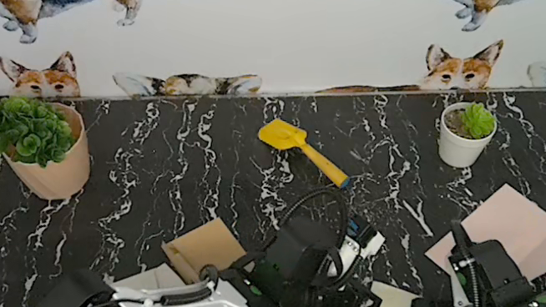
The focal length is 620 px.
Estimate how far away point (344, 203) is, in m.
1.076
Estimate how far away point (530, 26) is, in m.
1.166
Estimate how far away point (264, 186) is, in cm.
110.3
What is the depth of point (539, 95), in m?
1.253
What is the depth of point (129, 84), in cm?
125.7
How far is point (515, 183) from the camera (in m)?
1.100
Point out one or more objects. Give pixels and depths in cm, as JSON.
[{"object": "green plant in terracotta pot", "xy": [46, 147], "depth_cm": 96.2}, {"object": "small plant in white pot", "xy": [466, 128], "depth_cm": 106.0}, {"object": "yellow toy shovel", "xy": [281, 135], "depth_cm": 115.6}]
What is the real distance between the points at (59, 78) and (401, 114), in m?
0.681
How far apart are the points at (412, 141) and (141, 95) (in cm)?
54.7
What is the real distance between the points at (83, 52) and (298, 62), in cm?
41.8
